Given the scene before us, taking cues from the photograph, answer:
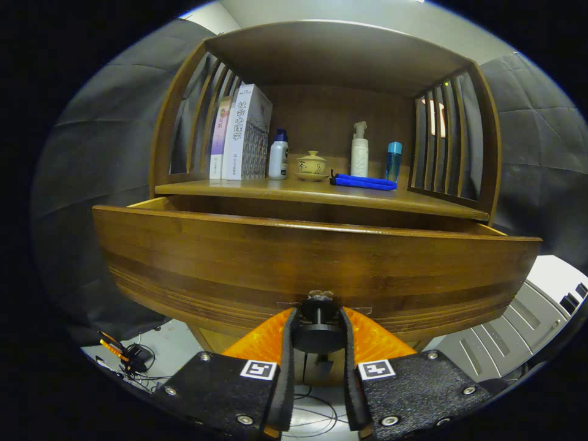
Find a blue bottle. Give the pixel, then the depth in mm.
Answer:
(393, 160), 430 mm

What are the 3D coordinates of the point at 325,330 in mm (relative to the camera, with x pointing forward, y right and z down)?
(103, 17, 76)

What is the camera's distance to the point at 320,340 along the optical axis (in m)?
0.105

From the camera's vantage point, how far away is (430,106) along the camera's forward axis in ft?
1.139

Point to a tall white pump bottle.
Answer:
(359, 153)

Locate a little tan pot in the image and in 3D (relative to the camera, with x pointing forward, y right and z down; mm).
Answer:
[311, 166], at (442, 37, -140)

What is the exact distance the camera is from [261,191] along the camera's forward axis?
0.245 meters

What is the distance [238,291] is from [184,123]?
13.87 inches

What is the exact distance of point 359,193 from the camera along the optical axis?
275 millimetres

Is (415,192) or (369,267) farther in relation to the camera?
(415,192)

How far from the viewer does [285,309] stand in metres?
0.145

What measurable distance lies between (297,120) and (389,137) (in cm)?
27.4

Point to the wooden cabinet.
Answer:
[321, 61]

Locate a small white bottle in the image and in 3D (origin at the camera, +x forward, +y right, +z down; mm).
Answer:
(278, 156), at (431, -38, -165)

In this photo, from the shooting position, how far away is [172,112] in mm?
240

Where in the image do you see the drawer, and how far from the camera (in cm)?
(312, 263), 13.3 cm

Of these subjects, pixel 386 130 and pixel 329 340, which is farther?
pixel 386 130

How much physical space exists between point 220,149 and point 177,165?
0.123 m

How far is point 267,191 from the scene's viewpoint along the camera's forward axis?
0.244 m

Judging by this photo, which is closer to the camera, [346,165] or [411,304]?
[411,304]

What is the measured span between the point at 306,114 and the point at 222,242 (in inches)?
21.01

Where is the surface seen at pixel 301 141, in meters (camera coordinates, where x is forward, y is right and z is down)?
(0.535, 0.016, -0.261)

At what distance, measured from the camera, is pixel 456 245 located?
0.116 m
